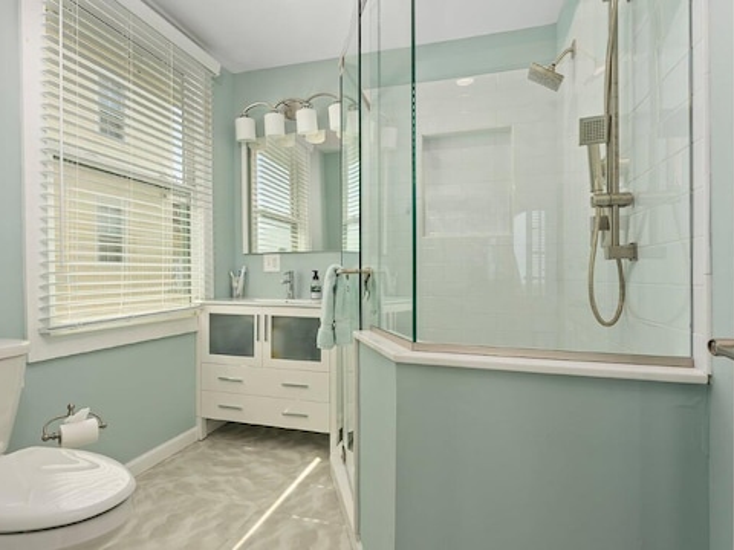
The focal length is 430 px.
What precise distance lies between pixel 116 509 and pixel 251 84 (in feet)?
8.75

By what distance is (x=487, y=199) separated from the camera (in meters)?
1.66

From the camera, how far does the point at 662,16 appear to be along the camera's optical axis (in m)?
1.08

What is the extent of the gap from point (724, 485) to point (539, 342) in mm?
446

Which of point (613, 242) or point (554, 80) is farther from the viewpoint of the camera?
point (554, 80)

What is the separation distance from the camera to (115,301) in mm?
1995

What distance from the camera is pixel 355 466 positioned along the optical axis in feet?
5.06

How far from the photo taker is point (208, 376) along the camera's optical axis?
2.53 m

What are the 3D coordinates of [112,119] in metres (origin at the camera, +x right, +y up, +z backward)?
(-1.22, 0.74, -1.99)

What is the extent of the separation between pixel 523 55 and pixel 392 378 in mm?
1304

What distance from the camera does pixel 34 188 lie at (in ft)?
5.33

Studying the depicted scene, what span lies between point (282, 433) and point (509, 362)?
2020 mm

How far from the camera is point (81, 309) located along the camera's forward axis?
1.82 meters

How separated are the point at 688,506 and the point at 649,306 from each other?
0.45 meters

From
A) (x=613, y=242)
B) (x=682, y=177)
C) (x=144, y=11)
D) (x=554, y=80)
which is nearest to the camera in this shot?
(x=682, y=177)

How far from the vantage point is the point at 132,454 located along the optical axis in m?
2.06

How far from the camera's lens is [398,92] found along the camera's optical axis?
145cm

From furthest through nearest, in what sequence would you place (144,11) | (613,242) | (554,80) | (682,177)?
1. (144,11)
2. (554,80)
3. (613,242)
4. (682,177)

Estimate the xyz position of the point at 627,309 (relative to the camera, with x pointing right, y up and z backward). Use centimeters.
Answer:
(70, -9, -119)

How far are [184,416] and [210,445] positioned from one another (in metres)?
0.23

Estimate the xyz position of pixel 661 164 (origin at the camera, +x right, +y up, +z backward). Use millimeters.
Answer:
(723, 273, -1089)

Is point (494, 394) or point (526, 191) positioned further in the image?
point (526, 191)
